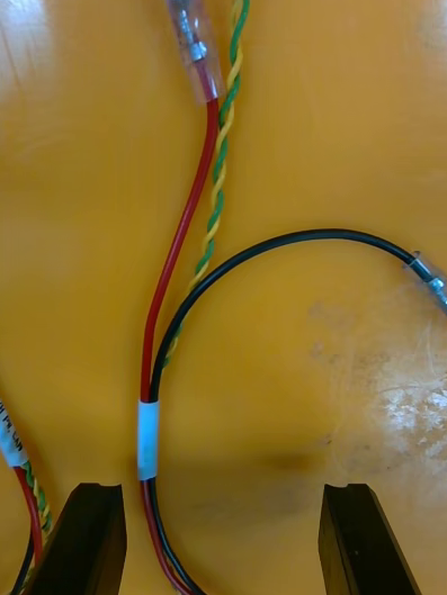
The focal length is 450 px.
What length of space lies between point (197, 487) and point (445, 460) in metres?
0.063

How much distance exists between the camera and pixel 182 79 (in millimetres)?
76

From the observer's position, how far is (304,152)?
8.1cm

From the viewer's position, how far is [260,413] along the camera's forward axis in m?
0.106

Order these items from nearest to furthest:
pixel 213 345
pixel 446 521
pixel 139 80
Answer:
pixel 139 80
pixel 213 345
pixel 446 521

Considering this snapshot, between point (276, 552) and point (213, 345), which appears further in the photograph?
point (276, 552)

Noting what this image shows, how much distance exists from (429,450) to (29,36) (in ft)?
0.407

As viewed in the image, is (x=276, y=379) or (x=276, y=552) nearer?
(x=276, y=379)

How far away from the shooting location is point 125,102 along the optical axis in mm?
77

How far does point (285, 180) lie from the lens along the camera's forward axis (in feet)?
0.274

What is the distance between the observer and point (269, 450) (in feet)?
0.363

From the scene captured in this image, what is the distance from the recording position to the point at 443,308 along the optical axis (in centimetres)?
9.4

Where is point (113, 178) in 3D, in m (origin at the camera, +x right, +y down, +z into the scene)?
(-0.021, -0.023, 0.083)

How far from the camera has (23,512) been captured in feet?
0.391

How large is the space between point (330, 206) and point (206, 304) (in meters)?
0.032

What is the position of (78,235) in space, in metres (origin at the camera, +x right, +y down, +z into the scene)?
(-0.029, -0.012, 0.088)

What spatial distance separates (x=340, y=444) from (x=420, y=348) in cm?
3.1

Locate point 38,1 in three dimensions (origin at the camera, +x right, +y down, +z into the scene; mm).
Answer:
(-30, -49, 71)

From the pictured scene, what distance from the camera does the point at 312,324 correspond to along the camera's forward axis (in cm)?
9.6

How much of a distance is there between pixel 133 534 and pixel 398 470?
0.239ft

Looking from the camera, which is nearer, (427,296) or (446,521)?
(427,296)

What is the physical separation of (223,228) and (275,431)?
0.052 metres

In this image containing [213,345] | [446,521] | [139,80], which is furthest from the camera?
[446,521]
